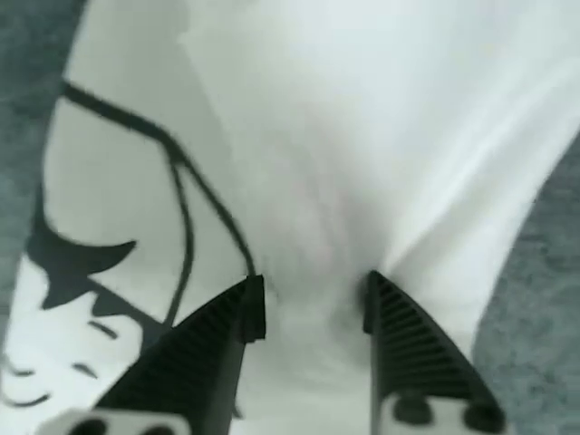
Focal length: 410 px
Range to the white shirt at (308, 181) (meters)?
About 0.119 meters.
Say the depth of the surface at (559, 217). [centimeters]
About 12.0 centimeters.
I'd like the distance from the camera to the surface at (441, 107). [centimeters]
About 11.1 centimeters.
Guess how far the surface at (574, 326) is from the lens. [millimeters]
About 131 millimeters.
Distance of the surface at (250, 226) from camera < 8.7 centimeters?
No.
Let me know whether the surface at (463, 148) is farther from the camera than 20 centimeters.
No.
